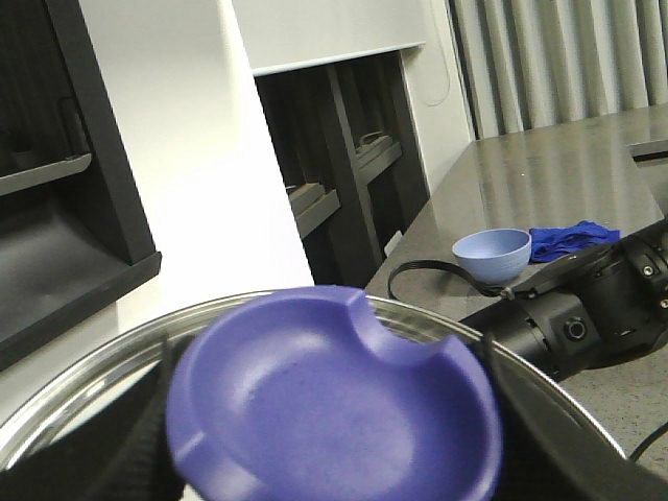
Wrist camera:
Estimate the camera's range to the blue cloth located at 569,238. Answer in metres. 1.02 m.
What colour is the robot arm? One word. Black
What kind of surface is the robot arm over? A speckled grey-brown countertop
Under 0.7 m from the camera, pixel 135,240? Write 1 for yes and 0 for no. 1
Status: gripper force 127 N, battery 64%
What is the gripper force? 127 N
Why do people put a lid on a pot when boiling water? A lid traps heat, so the water boils faster.
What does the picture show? A large blue-purple object is close to the camera above a round metal rim, with a black robot arm, a light blue bowl and a blue cloth on a surface behind it.
